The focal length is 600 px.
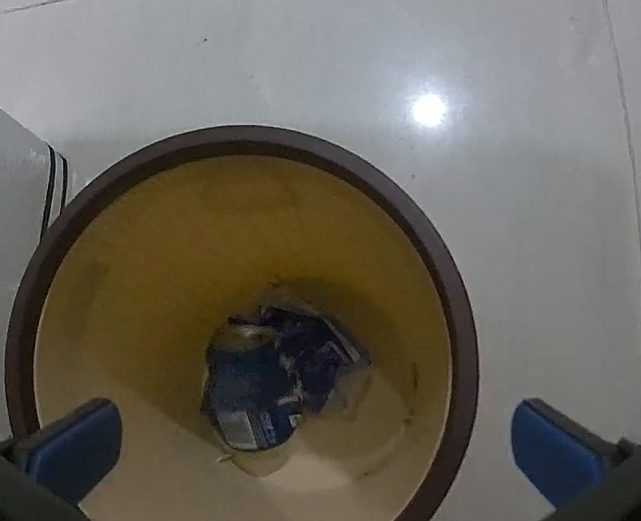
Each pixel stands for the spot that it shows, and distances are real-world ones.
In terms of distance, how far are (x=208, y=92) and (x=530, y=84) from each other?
1.109 feet

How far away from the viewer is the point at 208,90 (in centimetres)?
62.3

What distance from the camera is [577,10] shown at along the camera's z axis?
0.584 m

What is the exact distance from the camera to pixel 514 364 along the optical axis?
52.0 cm

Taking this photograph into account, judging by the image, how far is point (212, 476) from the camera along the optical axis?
0.476 m

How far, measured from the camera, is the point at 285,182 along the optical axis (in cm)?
35.3

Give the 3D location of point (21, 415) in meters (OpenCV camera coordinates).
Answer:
(-0.165, 0.086, 0.298)

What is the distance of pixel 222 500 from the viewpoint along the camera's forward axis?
448 millimetres

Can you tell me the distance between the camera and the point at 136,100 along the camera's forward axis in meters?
0.634

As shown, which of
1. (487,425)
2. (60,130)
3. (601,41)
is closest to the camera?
(487,425)

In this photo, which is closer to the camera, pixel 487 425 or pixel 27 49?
pixel 487 425

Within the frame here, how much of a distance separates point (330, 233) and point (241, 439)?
0.730 feet

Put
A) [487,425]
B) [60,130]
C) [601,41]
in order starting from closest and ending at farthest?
[487,425] < [601,41] < [60,130]

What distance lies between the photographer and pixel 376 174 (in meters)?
0.301

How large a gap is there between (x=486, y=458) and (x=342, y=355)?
0.529 feet

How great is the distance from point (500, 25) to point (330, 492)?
50.0cm

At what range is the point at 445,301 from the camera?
0.289 m

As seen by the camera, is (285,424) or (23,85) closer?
(285,424)

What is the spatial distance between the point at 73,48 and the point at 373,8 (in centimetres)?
36.5

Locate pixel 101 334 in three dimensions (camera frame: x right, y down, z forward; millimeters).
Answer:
(-146, 50, 383)

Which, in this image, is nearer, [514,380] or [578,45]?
[514,380]

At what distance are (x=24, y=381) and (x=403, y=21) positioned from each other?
1.680ft

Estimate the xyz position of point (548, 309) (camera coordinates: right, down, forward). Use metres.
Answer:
(0.209, 0.045, 0.525)
